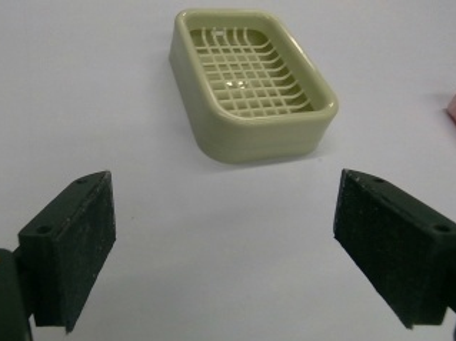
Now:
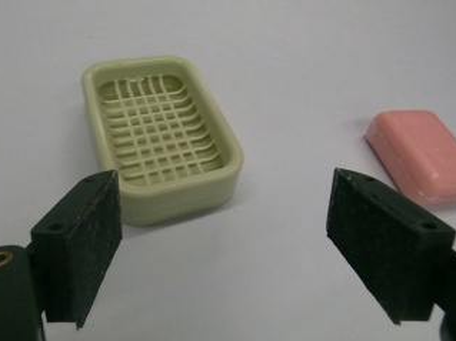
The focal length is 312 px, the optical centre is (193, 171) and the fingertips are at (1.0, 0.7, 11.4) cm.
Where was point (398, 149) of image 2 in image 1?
out of view
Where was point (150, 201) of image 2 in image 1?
[242, 133]
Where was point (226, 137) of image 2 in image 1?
[317, 84]
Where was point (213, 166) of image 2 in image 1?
[304, 111]
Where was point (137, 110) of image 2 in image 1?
[225, 58]
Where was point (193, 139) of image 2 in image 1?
[281, 88]
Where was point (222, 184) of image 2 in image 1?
[313, 128]
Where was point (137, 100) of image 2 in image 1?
[224, 49]
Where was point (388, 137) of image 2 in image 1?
out of view
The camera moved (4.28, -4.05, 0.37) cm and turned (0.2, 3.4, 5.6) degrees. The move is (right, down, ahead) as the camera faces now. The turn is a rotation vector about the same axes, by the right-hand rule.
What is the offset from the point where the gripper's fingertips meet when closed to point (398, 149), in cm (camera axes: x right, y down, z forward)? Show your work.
Same point in image 1: out of view, so can't triangulate
Depth by eye: about 23.2 cm
Right of the camera: about 15.4 cm
Down from the camera: about -1.6 cm
Offset = (right, down, depth) - fingertips = (15.4, -1.6, 23.2) - (1.0, 0.7, 11.4) = (14.4, -2.3, 11.8) cm
Between the fingers? no
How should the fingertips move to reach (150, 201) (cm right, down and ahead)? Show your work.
Same point in image 1: (242, 133)
Lens distortion: small
Corrected for the turn = (242, 133) rotated by (-0.2, -3.4, -5.6) degrees = (219, 131)
Shift in y = 131 - 201 = -70 px
Pixels from centre = 131 - 171 = -40 px
Depth = (focal length * move down - pixels from centre * move ahead) / shift = (312 * (-4.05) - (-40) * 0.37) / (-70) = (-1263.6 - (-14.8)) / (-70) = -1248.8 / (-70) = 17.8 cm
Right of the camera = (x - centre x) * depth / focal length = (150 - 193) * 17.8 / 312 = -2.5 cm
Down from the camera = (y - centre y) * depth / focal length = (201 - 171) * 17.8 / 312 = 1.7 cm
Offset = (right, down, depth) - fingertips = (-2.5, 1.7, 17.8) - (1.0, 0.7, 11.4) = (-3.5, 1.0, 6.4) cm
Between the fingers? no
